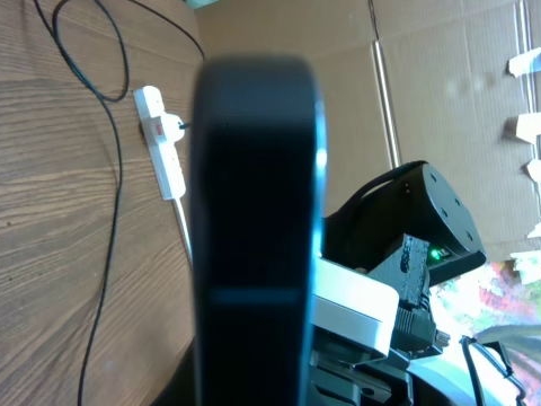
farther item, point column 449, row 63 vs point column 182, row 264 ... Point column 449, row 63.
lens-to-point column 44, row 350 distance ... 38.4 centimetres.
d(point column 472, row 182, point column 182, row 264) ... 73.9 centimetres.
